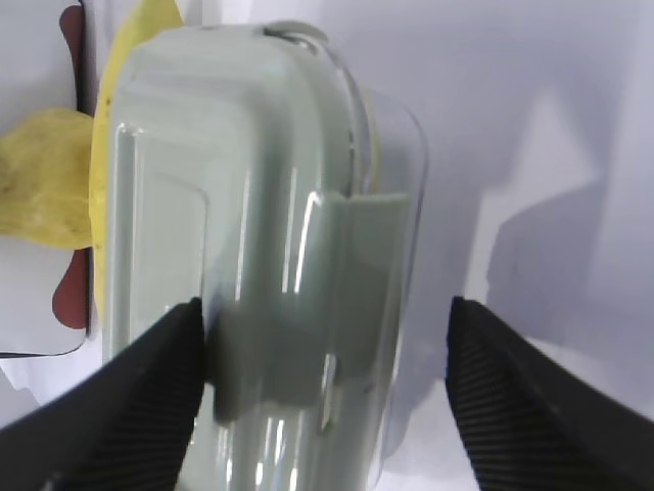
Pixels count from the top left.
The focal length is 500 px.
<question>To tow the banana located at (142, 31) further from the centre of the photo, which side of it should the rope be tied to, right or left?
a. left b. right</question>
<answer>a</answer>
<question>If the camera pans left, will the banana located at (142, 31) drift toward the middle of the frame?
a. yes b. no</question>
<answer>a</answer>
